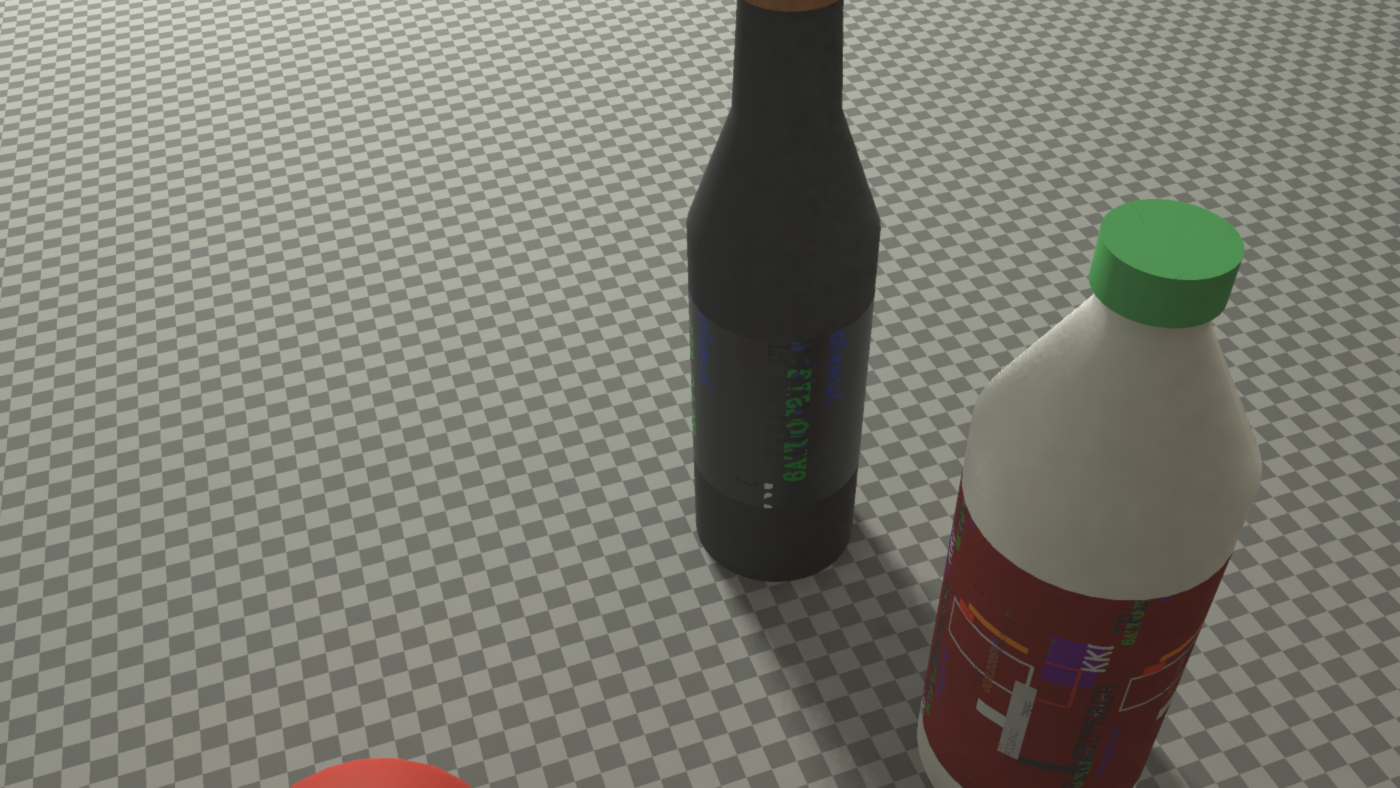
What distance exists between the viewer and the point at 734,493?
432mm

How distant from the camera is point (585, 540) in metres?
0.474

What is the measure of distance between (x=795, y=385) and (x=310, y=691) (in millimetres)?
196

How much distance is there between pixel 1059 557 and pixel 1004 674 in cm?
5.2

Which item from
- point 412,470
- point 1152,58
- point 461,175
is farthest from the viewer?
point 1152,58

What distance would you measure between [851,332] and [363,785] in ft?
0.628

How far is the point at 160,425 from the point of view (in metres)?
0.525

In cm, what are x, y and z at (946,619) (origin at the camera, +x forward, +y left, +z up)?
(35.4, -7.0, -6.4)

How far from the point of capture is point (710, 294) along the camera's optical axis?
381 mm

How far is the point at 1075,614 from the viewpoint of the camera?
30.6 centimetres

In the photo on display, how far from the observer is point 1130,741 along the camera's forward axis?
346 millimetres

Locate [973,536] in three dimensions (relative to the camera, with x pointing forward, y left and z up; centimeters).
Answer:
(32.1, -7.0, -3.7)

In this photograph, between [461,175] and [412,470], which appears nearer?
[412,470]

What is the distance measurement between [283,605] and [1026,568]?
0.907 ft

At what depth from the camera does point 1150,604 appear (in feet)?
0.987

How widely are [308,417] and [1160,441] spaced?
365mm

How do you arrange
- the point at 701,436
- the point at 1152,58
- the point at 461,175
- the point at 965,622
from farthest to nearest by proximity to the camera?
the point at 1152,58
the point at 461,175
the point at 701,436
the point at 965,622

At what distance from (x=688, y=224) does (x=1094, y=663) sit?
172 mm

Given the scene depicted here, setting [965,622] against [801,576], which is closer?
[965,622]

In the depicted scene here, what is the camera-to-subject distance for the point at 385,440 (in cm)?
51.6

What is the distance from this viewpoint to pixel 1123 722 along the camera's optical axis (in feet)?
1.105

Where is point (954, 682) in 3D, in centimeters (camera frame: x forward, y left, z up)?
(35.7, -7.3, -8.2)
